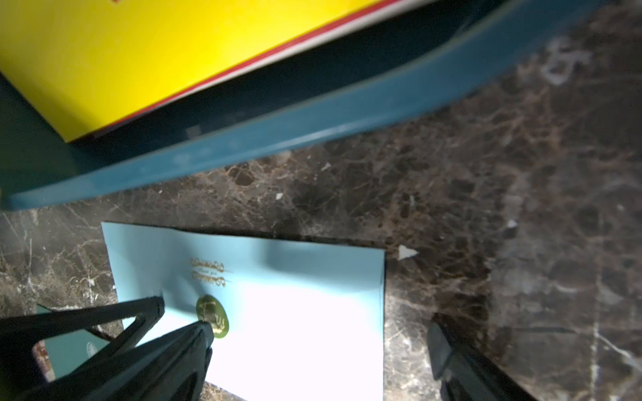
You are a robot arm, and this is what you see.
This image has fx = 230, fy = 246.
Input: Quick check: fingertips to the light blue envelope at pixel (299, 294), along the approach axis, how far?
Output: 27 mm
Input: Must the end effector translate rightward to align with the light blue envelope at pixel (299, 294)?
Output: no
